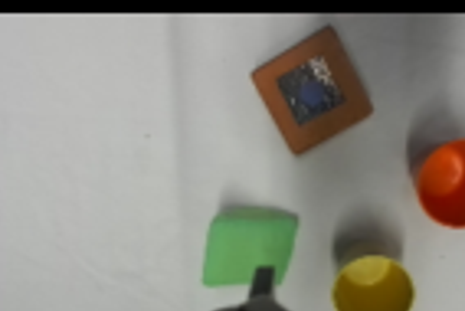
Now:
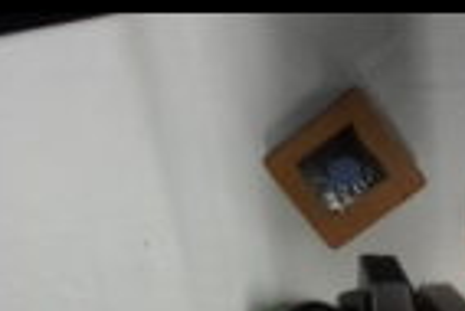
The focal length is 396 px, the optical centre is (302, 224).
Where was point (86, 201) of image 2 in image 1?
[104, 91]
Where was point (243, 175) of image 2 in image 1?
[234, 89]
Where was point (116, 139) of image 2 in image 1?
[137, 43]
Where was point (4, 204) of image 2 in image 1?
[37, 83]
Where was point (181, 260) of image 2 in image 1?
[174, 153]
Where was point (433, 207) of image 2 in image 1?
[380, 139]
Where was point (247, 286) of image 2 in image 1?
[223, 184]
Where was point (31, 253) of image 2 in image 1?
[51, 129]
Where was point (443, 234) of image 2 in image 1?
[385, 163]
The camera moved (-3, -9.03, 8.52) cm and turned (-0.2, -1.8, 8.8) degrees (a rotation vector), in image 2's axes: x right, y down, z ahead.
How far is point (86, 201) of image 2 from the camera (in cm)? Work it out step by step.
In image 1: (104, 91)
Lens distortion: small
Without the rotation = (104, 91) rotated by (0.2, 1.8, -8.8) degrees = (101, 122)
Shift in y = 122 - 201 = -79 px
Pixels from centre = 122 - 224 = -102 px
Depth = (focal length · move down - pixels from centre · move ahead) / shift = (396 · (-9.03) - (-102) · 8.52) / (-79) = (-3575.88 - (-869.04)) / (-79) = -2706.84 / (-79) = 34.3 cm
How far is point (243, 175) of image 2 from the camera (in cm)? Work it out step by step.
In image 1: (234, 89)
Lens distortion: small
Without the rotation = (234, 89) rotated by (0.2, 1.8, -8.8) degrees = (227, 99)
Shift in y = 99 - 175 = -76 px
Pixels from centre = 99 - 224 = -125 px
Depth = (focal length · move down - pixels from centre · move ahead) / shift = (396 · (-9.03) - (-125) · 8.52) / (-76) = (-3575.88 - (-1065)) / (-76) = -2510.88 / (-76) = 33.0 cm
